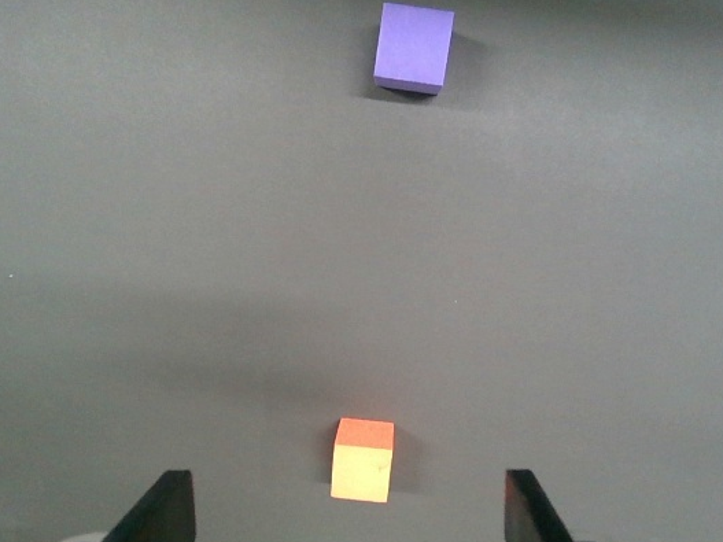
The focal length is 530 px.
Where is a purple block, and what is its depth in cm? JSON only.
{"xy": [415, 32], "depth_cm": 45.2}
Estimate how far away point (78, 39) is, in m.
0.518
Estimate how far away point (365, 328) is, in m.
0.572
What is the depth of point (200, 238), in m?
0.558
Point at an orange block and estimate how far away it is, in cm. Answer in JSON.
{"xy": [365, 442], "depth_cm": 55.9}
